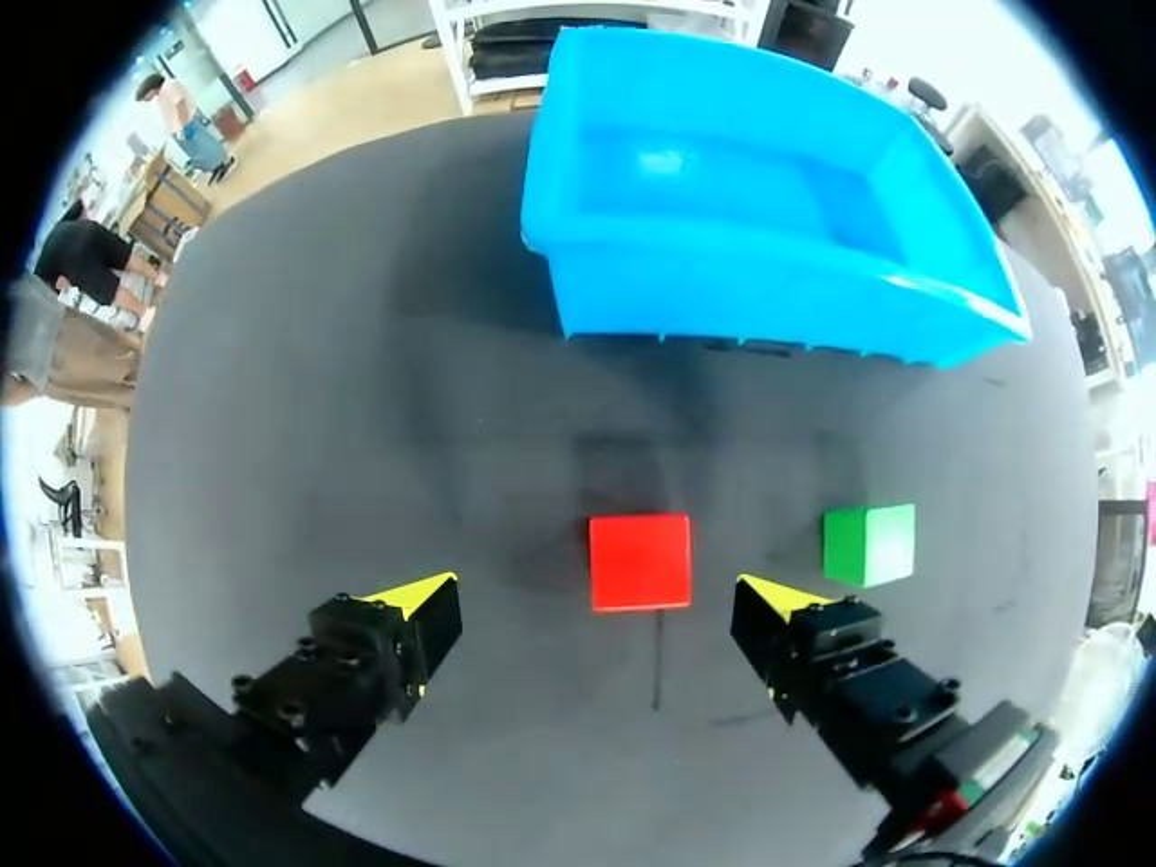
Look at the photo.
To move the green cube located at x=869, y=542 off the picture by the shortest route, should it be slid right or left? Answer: Right
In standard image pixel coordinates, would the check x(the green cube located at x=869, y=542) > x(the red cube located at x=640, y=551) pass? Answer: Yes
